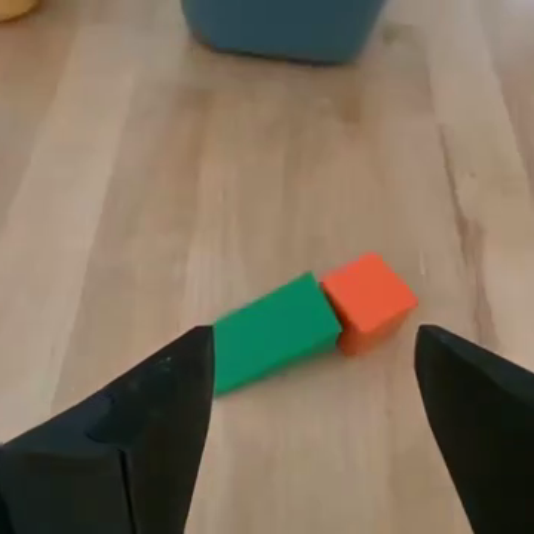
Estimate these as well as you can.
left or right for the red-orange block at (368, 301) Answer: right
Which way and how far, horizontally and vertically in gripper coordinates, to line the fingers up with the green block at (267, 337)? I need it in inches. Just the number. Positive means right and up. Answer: -0.4, -1.5
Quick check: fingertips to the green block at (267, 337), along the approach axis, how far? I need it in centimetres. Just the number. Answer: 8.3
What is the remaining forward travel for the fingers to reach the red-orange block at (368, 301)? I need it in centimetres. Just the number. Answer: 8.5
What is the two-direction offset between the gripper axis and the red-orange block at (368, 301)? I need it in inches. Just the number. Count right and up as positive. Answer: 1.2, -0.9
